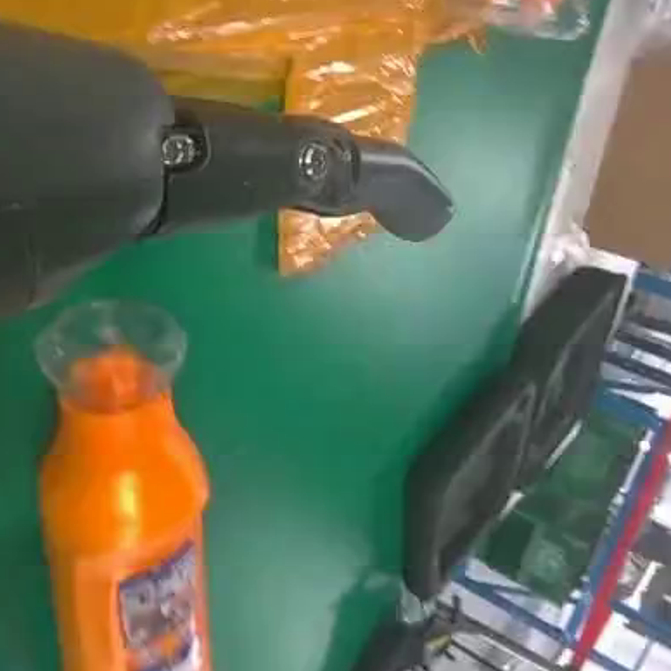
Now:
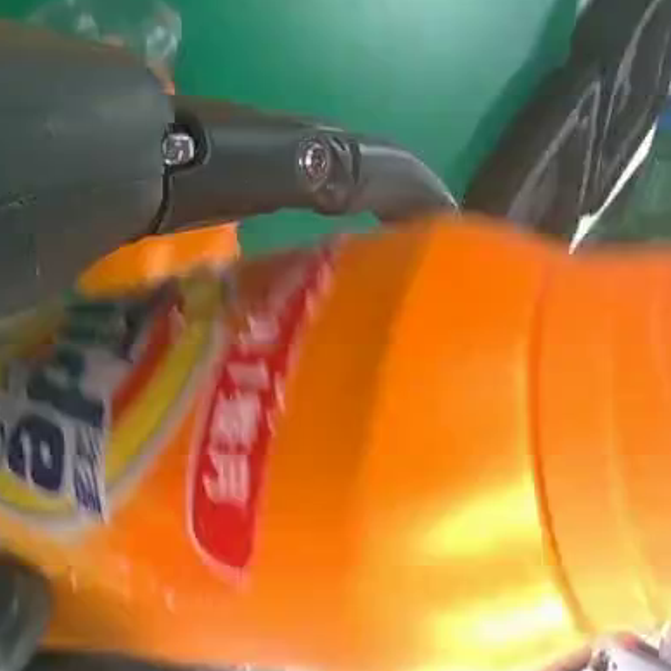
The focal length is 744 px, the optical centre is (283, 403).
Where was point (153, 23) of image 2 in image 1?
[166, 341]
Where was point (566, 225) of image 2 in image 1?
[497, 500]
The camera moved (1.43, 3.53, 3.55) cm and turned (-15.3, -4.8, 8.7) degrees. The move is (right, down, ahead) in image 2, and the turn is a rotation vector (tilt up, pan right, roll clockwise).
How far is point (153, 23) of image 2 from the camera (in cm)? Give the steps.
Match in image 1: (166, 341)
Lens distortion: small
Corrected for the turn = (166, 341) rotated by (15.3, 4.8, -8.7) degrees = (200, 149)
Disparity in y = 149 − 23 = 126 px
Pixels from centre = 149 − 403 = -254 px
Depth = (focal length × move down − pixels from centre × move ahead) / disparity = (744 × 3.53 − (-254) × 3.55) / 126 = (2626.32 − (-901.7)) / 126 = 3528.02 / 126 = 28.0 cm
